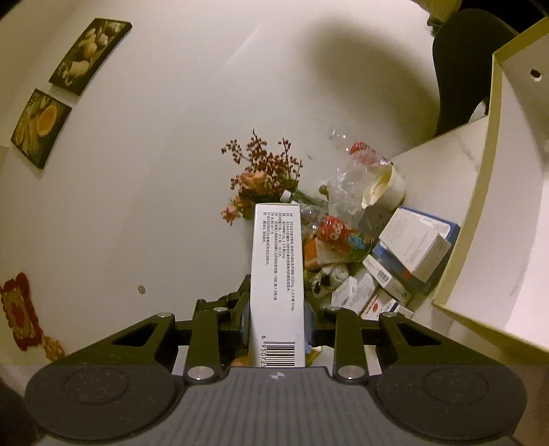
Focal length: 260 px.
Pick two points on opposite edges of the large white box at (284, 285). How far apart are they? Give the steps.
Physical size ≈ 2.6 cm
Endpoints: (251, 285), (302, 285)
Apparent size = 302 - 251 = 51 px
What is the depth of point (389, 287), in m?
0.330
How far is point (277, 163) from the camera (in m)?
0.660
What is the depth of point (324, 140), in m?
0.769
